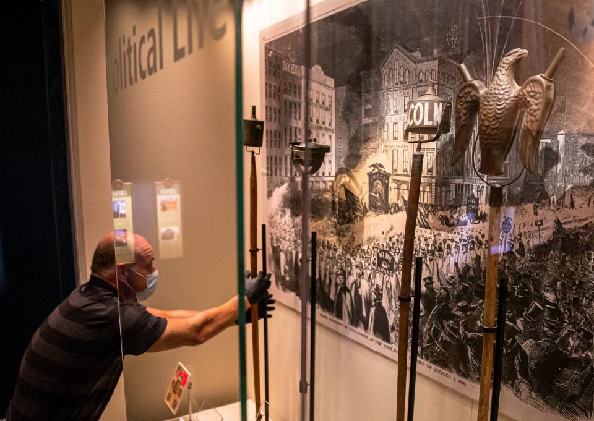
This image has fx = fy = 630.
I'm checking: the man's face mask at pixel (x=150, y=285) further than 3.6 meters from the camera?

no

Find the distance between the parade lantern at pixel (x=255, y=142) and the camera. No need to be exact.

The camera is 3.0 meters from the parade lantern at pixel (x=255, y=142).

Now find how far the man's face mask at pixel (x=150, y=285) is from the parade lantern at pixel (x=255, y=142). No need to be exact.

About 0.8 meters, straight-line.

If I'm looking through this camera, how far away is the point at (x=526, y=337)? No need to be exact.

2.8 meters, roughly.

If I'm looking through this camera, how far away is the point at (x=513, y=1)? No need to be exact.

Depth: 2.8 meters.

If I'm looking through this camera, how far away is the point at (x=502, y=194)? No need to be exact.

It's roughly 2.8 meters from the lens.

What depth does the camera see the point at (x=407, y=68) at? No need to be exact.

Depth: 3.2 meters.

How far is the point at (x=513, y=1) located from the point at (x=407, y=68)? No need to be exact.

Around 0.6 meters, point to point.

